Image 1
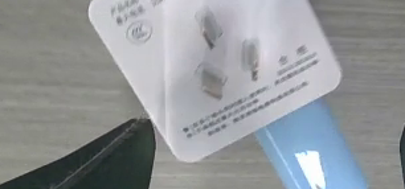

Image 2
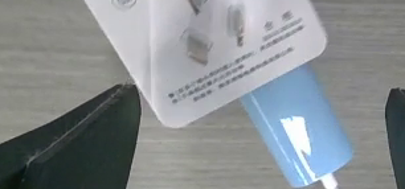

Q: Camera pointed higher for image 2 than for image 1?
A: no
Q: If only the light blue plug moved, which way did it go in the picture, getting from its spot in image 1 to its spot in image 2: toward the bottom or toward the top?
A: toward the top
